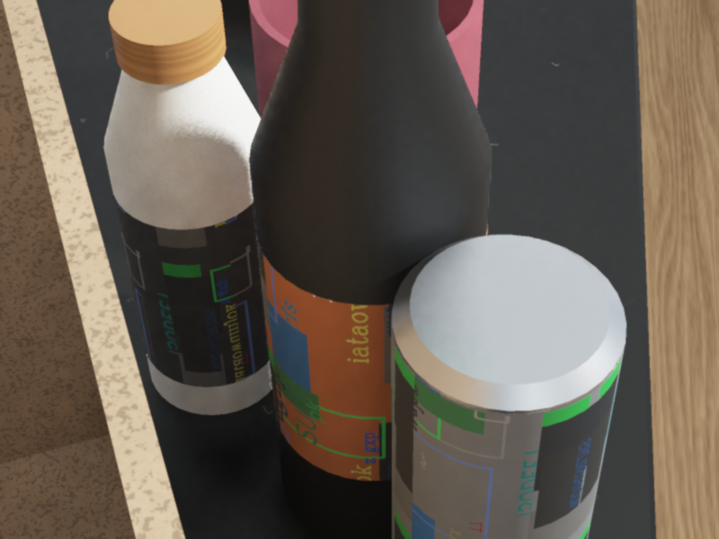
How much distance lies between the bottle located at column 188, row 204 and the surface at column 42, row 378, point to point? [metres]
About 0.079 metres apart.
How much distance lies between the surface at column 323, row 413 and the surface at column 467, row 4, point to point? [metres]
About 0.159 metres apart.
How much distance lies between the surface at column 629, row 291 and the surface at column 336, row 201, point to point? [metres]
About 0.205 metres apart.
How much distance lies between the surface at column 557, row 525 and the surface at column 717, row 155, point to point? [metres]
About 1.595 metres apart.
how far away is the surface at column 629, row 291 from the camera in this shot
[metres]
0.489 metres.
